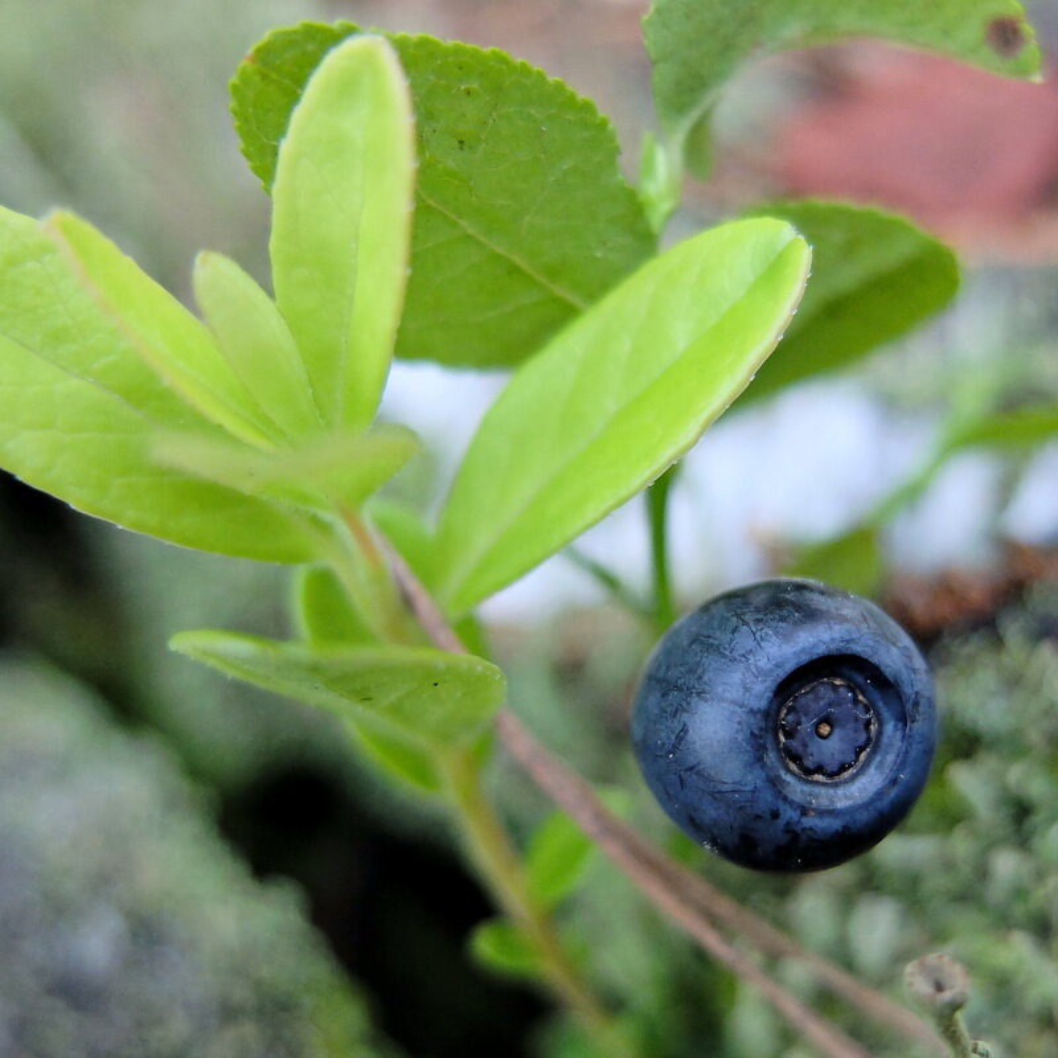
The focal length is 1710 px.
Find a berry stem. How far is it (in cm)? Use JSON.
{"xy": [661, 548], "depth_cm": 5.5}
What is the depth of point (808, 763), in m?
0.045
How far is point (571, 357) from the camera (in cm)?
4.7
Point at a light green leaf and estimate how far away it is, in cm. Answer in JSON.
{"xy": [39, 370], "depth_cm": 4.3}
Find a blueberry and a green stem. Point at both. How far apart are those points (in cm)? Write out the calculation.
Blueberry: at (784, 725), depth ≈ 4.6 cm
Green stem: at (520, 897), depth ≈ 5.6 cm
Difference in the image plane ≈ 1.0 cm
Depth difference = 5.6 - 4.6 = 1.0 cm
Distance = √(difference in the image plane² + depth difference²) = √(1.0² + 1.0²) = 1.4 cm
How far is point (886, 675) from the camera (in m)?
0.045
